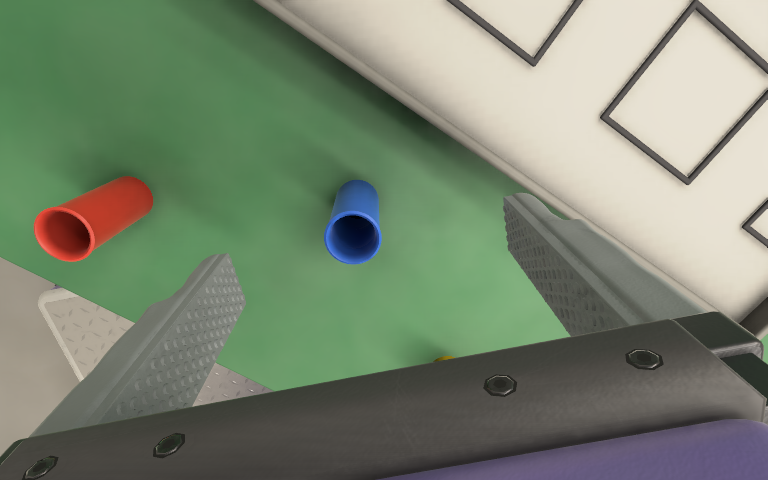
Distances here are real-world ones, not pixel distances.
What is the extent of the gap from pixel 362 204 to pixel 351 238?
0.022 metres

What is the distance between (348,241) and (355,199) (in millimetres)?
20

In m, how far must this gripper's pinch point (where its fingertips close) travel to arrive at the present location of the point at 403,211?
0.059

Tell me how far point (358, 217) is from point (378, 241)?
0.176ft

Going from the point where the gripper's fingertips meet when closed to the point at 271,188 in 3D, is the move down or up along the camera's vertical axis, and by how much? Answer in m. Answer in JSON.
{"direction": "up", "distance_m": 0.031}

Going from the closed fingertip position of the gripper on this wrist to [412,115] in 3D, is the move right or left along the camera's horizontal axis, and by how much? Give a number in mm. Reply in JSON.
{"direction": "right", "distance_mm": 20}

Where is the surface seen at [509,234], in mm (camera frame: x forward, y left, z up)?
(177, -49, 2)

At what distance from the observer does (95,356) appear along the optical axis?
0.914 metres

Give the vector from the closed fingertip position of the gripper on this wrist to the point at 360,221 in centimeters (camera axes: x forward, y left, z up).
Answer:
(4.7, 0.6, 1.4)

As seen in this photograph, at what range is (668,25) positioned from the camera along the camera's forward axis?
202 mm

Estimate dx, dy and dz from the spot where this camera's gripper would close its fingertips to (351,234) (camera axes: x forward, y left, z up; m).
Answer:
(0.030, 0.010, 0.007)

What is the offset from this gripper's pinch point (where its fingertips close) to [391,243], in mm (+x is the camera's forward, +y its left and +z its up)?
(60, -10, 3)

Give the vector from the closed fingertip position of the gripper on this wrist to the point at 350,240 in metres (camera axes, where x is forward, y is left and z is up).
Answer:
(0.022, 0.009, 0.005)

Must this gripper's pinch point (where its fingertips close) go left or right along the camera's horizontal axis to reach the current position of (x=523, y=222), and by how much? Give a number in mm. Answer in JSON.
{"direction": "right", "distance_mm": 53}

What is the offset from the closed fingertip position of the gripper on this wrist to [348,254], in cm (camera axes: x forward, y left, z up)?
(0.7, 0.9, -0.1)

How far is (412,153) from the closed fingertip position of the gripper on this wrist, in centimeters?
6.7

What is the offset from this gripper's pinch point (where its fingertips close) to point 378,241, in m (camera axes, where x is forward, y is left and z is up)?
(0.001, -0.004, 0.004)

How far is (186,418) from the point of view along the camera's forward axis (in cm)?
7.4

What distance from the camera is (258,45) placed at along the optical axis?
0.209 metres

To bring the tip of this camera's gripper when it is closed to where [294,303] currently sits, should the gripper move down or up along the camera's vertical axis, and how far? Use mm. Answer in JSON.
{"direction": "down", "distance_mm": 31}
